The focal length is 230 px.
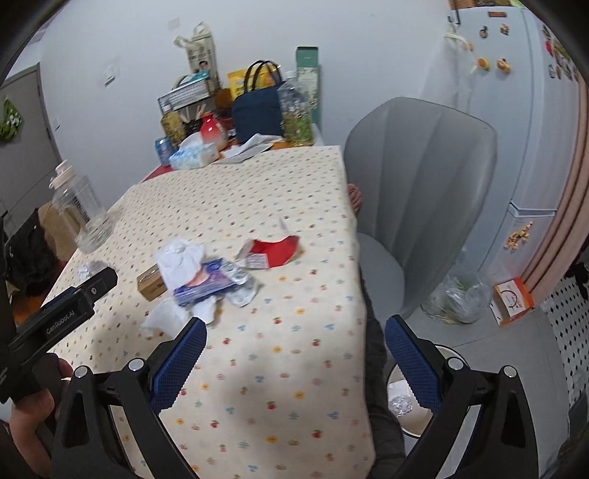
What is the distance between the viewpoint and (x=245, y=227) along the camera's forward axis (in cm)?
34.8

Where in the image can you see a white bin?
(409, 398)

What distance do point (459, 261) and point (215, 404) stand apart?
3.992 ft

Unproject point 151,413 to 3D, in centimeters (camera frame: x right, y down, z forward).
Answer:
(-4.0, 4.5, 4.2)

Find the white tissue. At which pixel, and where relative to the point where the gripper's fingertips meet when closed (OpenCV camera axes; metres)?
(180,261), offset (-0.141, -0.025, 0.125)

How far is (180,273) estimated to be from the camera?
9.49 inches

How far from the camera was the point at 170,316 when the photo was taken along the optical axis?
0.208 meters

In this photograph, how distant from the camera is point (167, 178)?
594mm

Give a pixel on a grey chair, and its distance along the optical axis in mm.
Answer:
(416,191), 523 mm

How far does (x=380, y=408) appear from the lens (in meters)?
0.247

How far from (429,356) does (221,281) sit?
0.209 m

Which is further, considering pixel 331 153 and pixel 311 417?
pixel 331 153

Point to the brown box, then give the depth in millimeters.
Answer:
(151, 283), 250 millimeters

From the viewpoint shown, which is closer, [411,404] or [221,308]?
[221,308]

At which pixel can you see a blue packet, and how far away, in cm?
[206,285], 22.8 cm

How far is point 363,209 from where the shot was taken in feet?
2.300

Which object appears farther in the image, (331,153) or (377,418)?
(331,153)

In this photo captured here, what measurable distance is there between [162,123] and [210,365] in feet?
3.000

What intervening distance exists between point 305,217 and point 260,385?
0.247 m

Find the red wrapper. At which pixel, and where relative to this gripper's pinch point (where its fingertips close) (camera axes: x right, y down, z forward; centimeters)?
(274, 250), offset (-2.7, -3.9, 17.0)

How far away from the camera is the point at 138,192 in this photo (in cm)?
58.0

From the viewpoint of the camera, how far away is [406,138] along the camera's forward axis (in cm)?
51.0

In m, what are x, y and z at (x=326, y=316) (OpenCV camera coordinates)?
(0.033, 0.065, 0.222)
